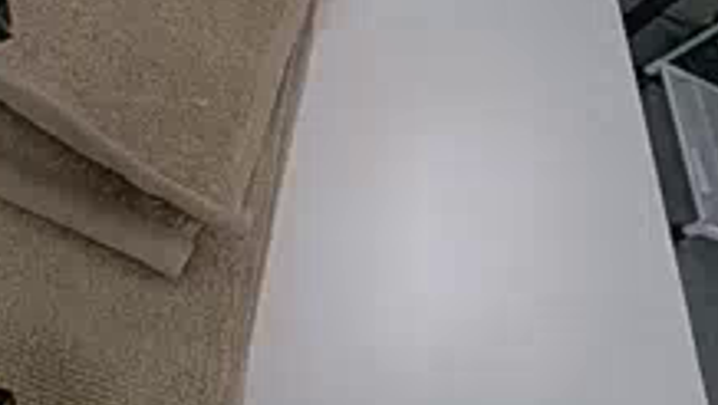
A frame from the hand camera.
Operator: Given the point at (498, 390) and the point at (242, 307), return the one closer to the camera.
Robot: The point at (242, 307)
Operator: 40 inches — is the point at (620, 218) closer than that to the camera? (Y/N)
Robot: Y
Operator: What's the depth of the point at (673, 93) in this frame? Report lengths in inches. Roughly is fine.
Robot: About 81 inches
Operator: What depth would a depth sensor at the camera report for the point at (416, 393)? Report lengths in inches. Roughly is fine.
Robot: About 11 inches
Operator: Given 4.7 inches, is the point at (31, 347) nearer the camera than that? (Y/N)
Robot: N
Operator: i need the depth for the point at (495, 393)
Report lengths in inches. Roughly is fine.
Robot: About 12 inches
